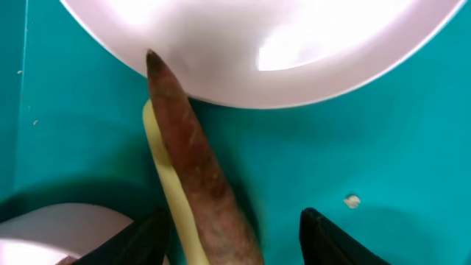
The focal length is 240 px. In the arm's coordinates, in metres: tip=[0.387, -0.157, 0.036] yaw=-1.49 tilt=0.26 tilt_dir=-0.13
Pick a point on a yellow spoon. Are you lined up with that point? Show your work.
Yellow spoon: at (173, 199)
Spot straight below the gripper: (232, 208)
Gap right in the image ~ -0.028 m
Gap up in the image ~ -0.002 m
Image right, in the arm's axes = (cos(yaw), sin(yaw)) = (cos(-1.49), sin(-1.49)) = (0.081, -0.997)
Image up, in the arm's axes = (-sin(yaw), cos(yaw)) = (0.997, 0.081)
Move = gap right * image right + gap up * image up = -0.028 * (0.081, -0.997) + (-0.002) * (0.997, 0.081) = (-0.004, 0.028) m
Goal = tip + move = (0.387, -0.157) + (-0.004, 0.028) = (0.383, -0.129) m
Length of the move = sqrt((-0.004)**2 + 0.028**2) = 0.028 m
Lined up (within 0.02 m)? 0.028 >= 0.02, so no
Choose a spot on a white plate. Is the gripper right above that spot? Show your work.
White plate: at (295, 51)
Spot straight below the gripper: (232, 208)
Gap right in the image ~ 0.030 m
Gap up in the image ~ 0.069 m
Image right, in the arm's axes = (cos(yaw), sin(yaw)) = (cos(-1.49), sin(-1.49)) = (0.081, -0.997)
Image up, in the arm's axes = (-sin(yaw), cos(yaw)) = (0.997, 0.081)
Move = gap right * image right + gap up * image up = 0.030 * (0.081, -0.997) + 0.069 * (0.997, 0.081) = (0.071, -0.024) m
Goal = tip + move = (0.387, -0.157) + (0.071, -0.024) = (0.458, -0.181) m
Length of the move = sqrt(0.071**2 + (-0.024)**2) = 0.075 m
Lined up (within 0.02 m)? 0.075 >= 0.02, so no
